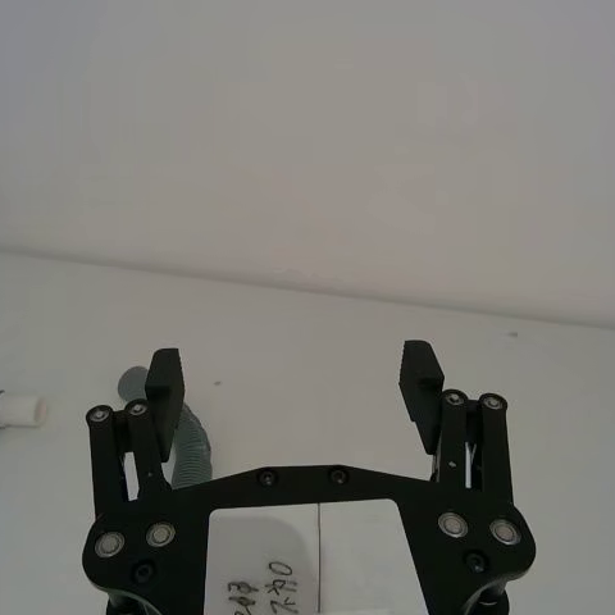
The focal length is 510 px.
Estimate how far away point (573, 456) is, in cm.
33.9
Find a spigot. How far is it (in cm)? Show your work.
Position in the image: (21, 411)
Edges: (19, 393), (19, 427)
Size in pixels = 427 - 393 = 34 px
True size ~ 2.3 cm
Depth = focal length * true size / size in pixels = 510 * 2.3 / 34 = 34.5 cm
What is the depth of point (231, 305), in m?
0.489
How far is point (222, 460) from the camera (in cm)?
33.8
